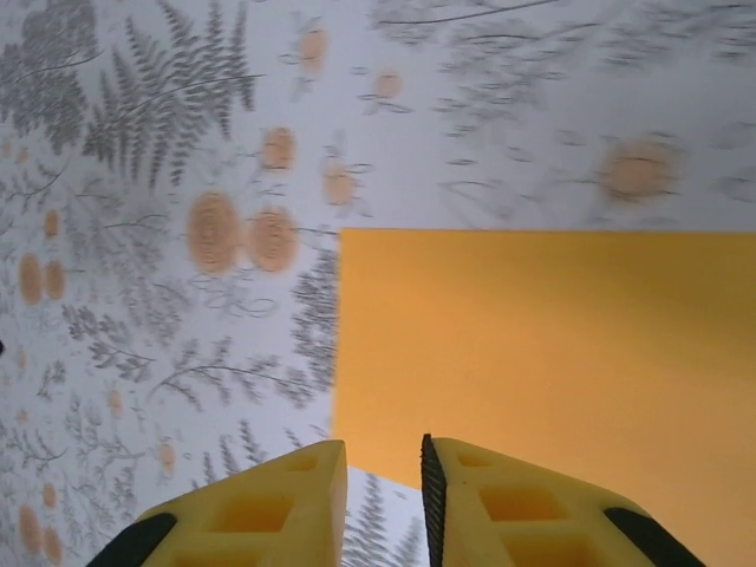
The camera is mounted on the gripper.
camera depth of the orange-yellow paper sheet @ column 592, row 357: 13.6 centimetres.
the orange-yellow paper sheet horizontal side vs hand: Right.
